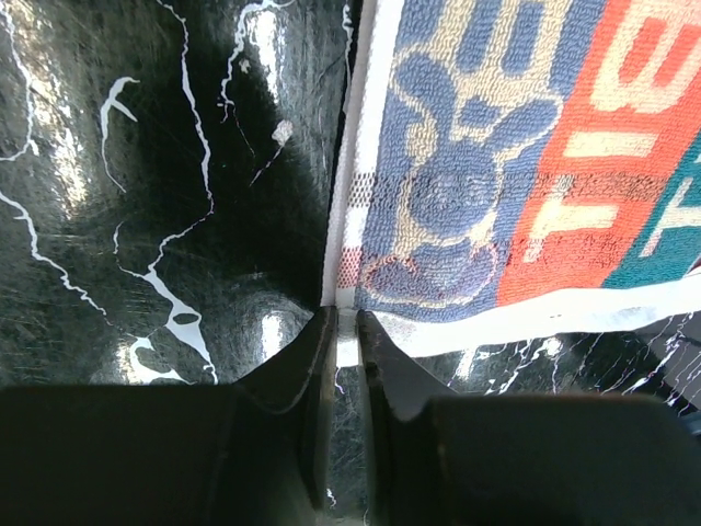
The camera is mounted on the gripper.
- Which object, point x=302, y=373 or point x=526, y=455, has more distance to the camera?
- Point x=302, y=373.
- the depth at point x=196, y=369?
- 0.148 m.
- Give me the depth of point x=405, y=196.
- 0.129 m.
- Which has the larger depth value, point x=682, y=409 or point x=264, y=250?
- Point x=682, y=409.
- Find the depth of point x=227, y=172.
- 0.113 m.
